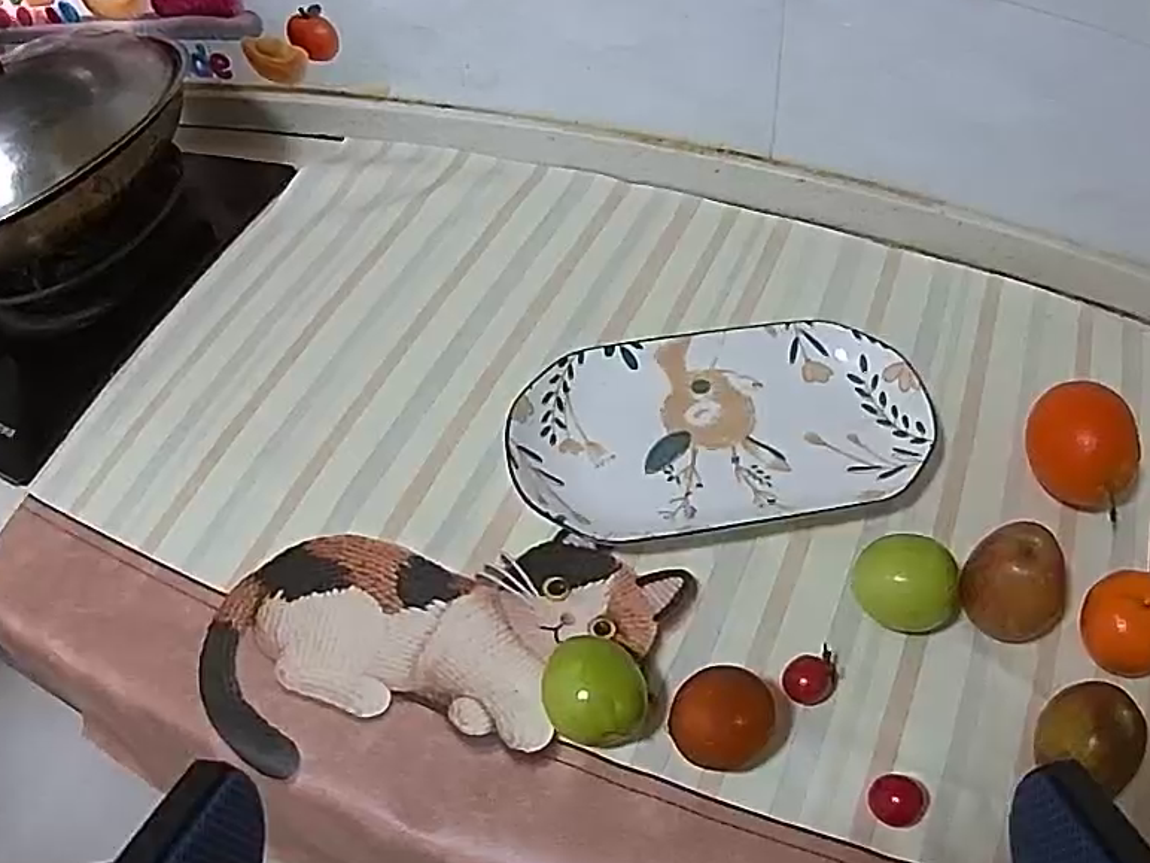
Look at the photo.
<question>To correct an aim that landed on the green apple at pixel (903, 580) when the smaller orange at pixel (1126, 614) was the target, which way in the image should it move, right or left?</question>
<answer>Right.</answer>
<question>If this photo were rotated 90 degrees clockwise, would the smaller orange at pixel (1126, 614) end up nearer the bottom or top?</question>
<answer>Bottom.</answer>
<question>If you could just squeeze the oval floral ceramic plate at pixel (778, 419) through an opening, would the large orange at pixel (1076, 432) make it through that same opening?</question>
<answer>Yes.</answer>
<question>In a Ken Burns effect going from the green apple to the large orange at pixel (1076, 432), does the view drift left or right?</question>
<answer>Right.</answer>
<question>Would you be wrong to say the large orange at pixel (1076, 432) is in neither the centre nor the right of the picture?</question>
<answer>Yes.</answer>
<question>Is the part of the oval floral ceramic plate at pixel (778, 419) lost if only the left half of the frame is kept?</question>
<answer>Yes.</answer>
